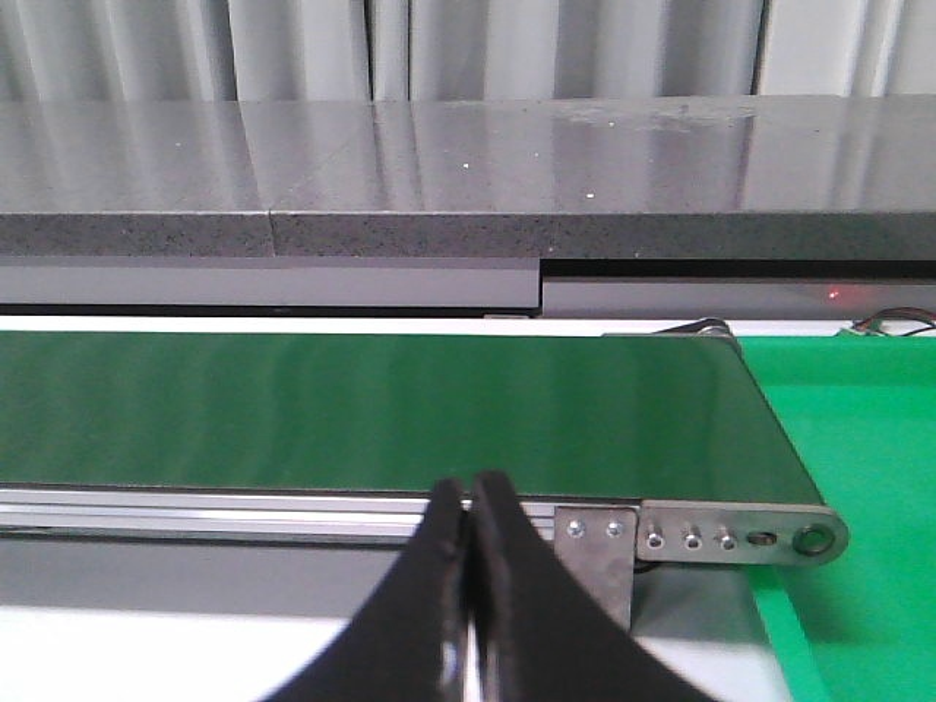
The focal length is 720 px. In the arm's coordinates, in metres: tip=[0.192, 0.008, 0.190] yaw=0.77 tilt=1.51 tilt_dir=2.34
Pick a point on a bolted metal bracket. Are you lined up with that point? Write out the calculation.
Bolted metal bracket: pixel (593, 537)
Spot straight below the gripper: below the picture
Offset right in the picture ≈ 0.048 m
Offset up in the picture ≈ 0.143 m
Picture right, in the arm's axes = (cos(yaw), sin(yaw)) = (cos(0.77), sin(0.77)) = (0.718, 0.696)
Picture up, in the arm's axes = (-sin(yaw), cos(yaw)) = (-0.696, 0.718)
Move = offset right × picture right + offset up × picture up = 0.048 × (0.718, 0.696) + 0.143 × (-0.696, 0.718) = (-0.065, 0.136) m
Target = tip + move = (0.192, 0.008) + (-0.065, 0.136) = (0.127, 0.144) m
Length of the move = √((-0.065)² + 0.136²) = 0.151 m
Lined up (within 0.02 m)? 0.151 ≥ 0.02, so no
